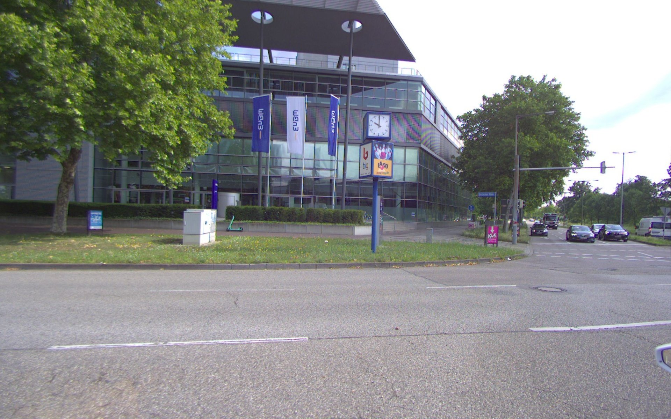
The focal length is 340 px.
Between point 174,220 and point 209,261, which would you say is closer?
point 209,261

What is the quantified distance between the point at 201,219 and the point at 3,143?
13907 millimetres

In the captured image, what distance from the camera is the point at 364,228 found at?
2673 cm

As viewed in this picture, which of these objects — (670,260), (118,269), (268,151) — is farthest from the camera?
(268,151)

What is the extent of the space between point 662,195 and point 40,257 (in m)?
89.1

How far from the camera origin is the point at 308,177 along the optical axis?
38.8 meters

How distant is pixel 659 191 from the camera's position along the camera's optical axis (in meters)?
64.9

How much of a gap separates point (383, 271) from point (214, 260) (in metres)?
5.85

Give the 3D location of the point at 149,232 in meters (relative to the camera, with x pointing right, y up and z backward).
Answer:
(-13.16, -1.37, -24.03)

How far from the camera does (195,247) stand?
17.0 meters

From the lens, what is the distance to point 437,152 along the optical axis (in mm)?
45507

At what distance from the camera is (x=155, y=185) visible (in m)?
42.8

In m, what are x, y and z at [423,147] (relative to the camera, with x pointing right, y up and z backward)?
(9.94, 7.20, -40.24)

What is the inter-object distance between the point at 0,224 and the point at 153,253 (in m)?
17.8

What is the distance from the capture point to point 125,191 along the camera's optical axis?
119 feet

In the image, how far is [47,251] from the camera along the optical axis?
43.5ft

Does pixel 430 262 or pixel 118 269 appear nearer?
pixel 118 269

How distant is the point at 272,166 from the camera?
105 feet

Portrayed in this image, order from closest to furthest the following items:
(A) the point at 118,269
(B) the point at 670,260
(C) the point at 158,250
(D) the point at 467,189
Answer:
(A) the point at 118,269
(C) the point at 158,250
(B) the point at 670,260
(D) the point at 467,189

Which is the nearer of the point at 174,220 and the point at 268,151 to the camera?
the point at 174,220

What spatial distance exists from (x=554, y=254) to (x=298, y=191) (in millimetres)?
30325

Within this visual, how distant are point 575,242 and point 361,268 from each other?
29.1 metres

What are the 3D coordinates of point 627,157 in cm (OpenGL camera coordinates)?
(3663, 662, -4353)
